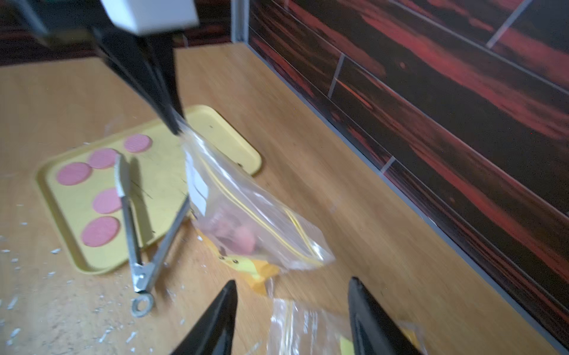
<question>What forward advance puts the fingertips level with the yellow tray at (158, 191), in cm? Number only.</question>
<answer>23.1</answer>
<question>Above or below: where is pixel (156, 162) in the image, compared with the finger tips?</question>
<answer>above</answer>
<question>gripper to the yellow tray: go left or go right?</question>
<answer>left</answer>
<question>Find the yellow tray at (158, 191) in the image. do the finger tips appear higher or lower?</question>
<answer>lower</answer>
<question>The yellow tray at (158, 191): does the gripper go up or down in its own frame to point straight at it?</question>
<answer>down</answer>
